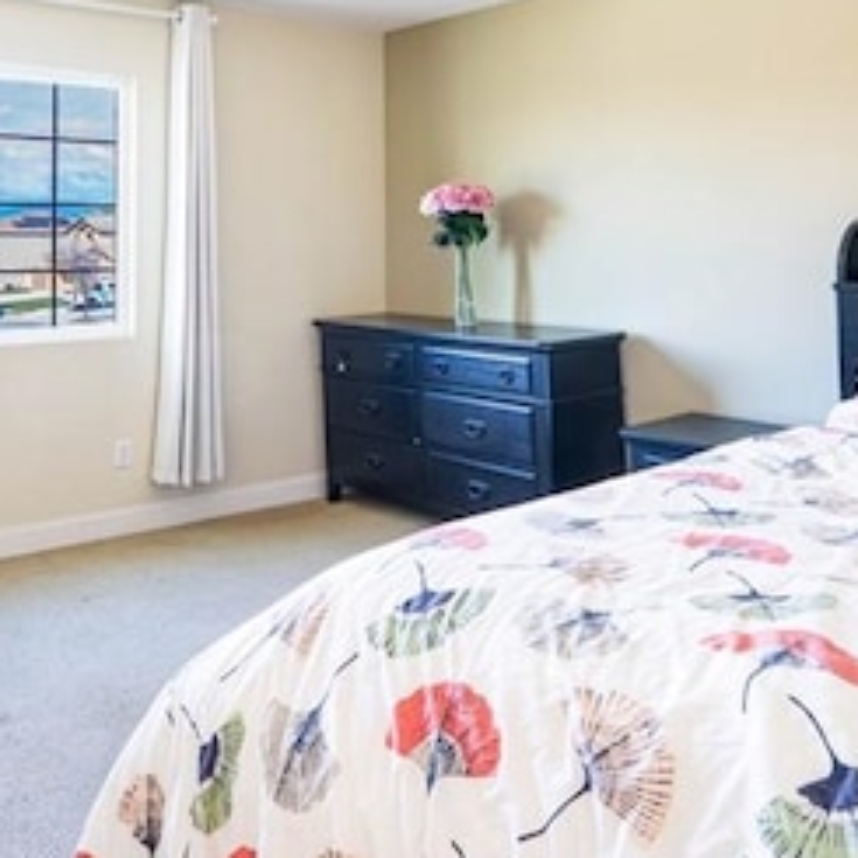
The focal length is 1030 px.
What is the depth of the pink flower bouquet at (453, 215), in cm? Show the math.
Endpoints: (419, 206), (496, 206)
True size ~ 32.3 cm
Apparent size = 496 - 419 = 77 px
Distance = focal length * true size / apparent size = 1030 * 32.3 / 77 = 432.1 cm
